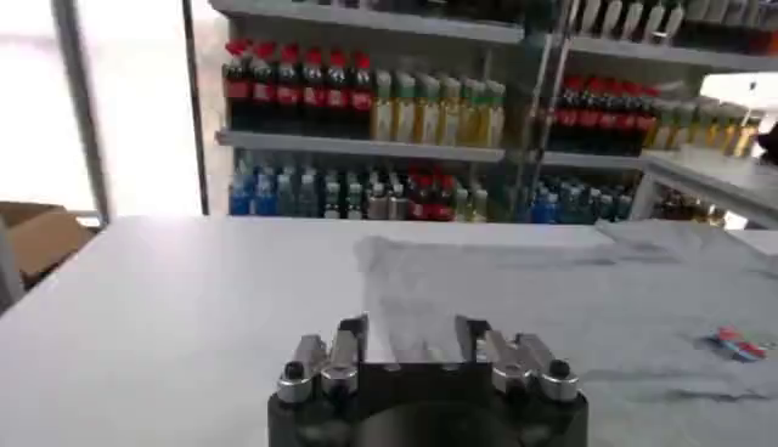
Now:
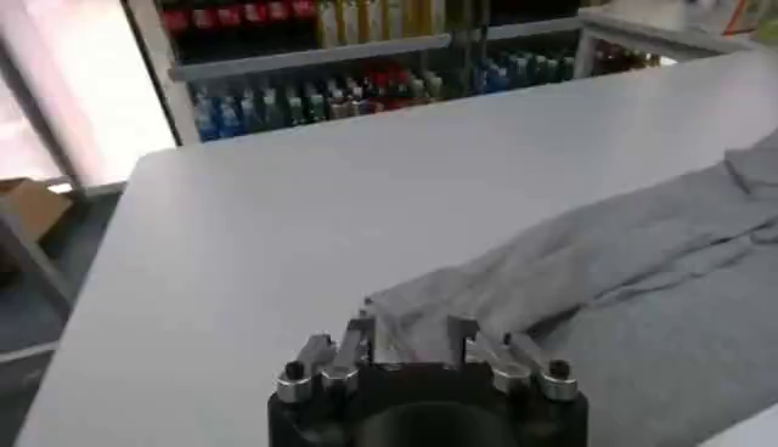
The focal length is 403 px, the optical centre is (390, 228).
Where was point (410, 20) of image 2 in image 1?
[465, 130]
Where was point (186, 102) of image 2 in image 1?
[227, 166]
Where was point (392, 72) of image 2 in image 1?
[437, 176]
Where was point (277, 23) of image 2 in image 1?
[333, 109]
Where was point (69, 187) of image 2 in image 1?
[97, 222]
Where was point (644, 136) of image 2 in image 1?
[760, 323]
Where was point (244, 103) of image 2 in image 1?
[282, 178]
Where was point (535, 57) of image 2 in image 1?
[589, 189]
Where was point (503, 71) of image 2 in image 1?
[554, 196]
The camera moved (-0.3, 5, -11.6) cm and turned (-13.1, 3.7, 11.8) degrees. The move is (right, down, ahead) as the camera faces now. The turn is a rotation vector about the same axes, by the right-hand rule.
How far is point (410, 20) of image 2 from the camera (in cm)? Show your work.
In image 1: (465, 130)
Lens distortion: small
With the camera's turn undone = (465, 130) rotated by (13.1, -3.7, -11.8) degrees = (411, 14)
Shift in y = 14 - 20 = -6 px, too small to triangulate
Depth ≈ 129.6 cm
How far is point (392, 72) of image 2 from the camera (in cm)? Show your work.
In image 1: (437, 176)
Lens distortion: small
With the camera's turn undone = (437, 176) rotated by (13.1, -3.7, -11.8) degrees = (391, 72)
Shift in x = 391 - 392 = -1 px, too small to triangulate
Depth ≈ 142.9 cm
